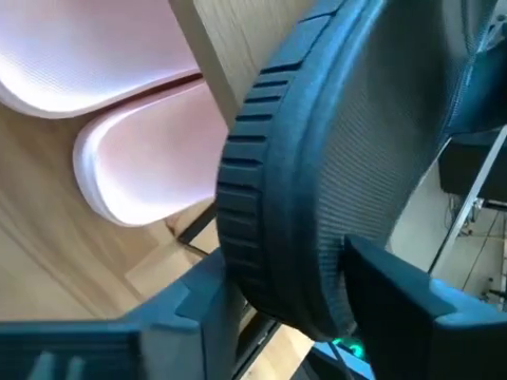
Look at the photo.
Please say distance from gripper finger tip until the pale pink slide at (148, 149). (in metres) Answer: 0.174
